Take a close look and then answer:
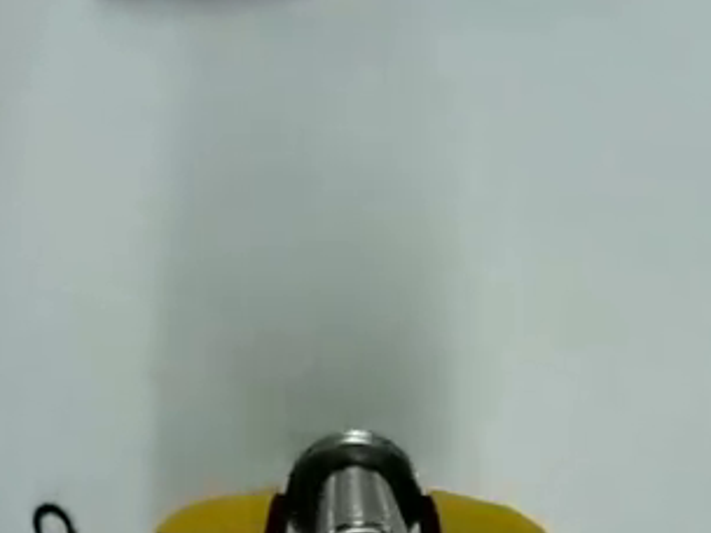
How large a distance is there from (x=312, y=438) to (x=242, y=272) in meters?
0.054

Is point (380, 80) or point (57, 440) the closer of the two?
point (57, 440)

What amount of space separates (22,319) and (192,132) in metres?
0.088

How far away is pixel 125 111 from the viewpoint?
0.160 metres

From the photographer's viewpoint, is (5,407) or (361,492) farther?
(5,407)

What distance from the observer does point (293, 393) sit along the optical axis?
0.141 meters

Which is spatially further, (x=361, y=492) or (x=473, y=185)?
(x=473, y=185)

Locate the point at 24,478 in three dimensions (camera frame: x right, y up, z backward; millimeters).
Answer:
(-112, -72, -131)

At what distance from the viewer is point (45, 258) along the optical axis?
0.485ft

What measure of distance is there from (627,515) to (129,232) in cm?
19.1

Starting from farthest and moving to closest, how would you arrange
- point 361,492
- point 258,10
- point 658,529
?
point 258,10
point 658,529
point 361,492

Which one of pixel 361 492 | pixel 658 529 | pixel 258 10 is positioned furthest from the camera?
pixel 258 10

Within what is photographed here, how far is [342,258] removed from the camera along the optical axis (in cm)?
15.0

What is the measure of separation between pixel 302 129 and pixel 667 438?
6.42 inches

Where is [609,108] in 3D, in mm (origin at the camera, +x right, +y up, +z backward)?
(96, 60, -165)

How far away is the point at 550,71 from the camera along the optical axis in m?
0.167

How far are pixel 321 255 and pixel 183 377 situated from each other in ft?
0.183

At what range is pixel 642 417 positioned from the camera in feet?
0.462

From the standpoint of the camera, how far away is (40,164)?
0.155 meters

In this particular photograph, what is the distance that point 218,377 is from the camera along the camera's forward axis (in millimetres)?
141

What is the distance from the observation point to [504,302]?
0.148 m

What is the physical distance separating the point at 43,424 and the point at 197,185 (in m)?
0.096

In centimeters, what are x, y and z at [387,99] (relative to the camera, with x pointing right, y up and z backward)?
(1.1, 5.7, -16.2)
